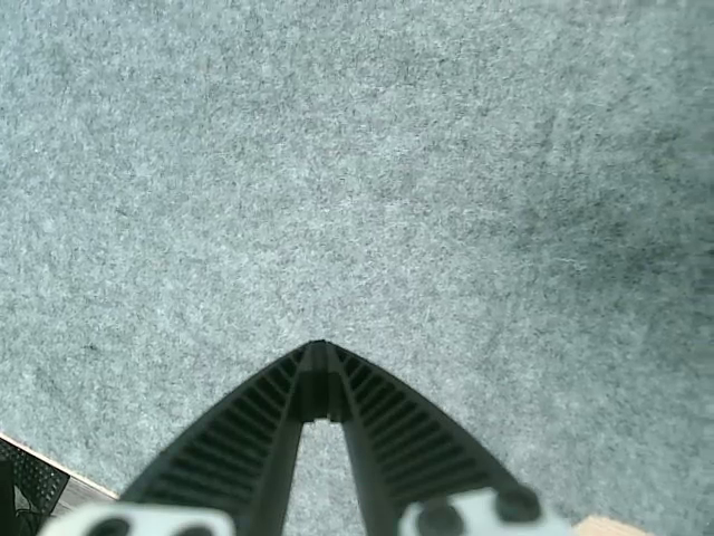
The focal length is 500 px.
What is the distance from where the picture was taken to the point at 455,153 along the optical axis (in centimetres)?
22.3

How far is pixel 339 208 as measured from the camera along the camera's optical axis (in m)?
0.242

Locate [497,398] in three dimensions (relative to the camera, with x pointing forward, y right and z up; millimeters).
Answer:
(218, 61, -56)

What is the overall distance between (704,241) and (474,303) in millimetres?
89

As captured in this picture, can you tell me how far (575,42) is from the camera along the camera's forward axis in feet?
0.674

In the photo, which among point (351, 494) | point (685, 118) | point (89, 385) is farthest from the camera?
point (89, 385)

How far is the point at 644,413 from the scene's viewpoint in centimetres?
19.8

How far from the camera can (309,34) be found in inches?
9.69

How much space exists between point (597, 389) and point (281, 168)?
0.572ft

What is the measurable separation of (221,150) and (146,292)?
0.090 meters

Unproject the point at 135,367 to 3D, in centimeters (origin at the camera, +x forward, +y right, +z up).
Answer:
(28.6, -12.4, -5.6)

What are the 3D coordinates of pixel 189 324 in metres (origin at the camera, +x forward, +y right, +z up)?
(0.272, -0.090, -0.030)

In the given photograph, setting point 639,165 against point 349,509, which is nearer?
point 639,165

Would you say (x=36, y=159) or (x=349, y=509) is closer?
(x=349, y=509)

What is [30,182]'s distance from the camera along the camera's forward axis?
31.2 centimetres

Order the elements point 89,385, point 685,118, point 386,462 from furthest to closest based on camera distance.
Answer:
1. point 89,385
2. point 685,118
3. point 386,462

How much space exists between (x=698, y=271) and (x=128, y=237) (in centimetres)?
27.6

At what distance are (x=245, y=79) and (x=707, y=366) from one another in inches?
9.54

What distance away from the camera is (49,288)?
0.307 meters

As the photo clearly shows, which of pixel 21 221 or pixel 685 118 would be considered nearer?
pixel 685 118

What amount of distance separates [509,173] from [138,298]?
0.208m

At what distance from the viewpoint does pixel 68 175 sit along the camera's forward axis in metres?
0.301

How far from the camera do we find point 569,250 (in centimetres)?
20.8
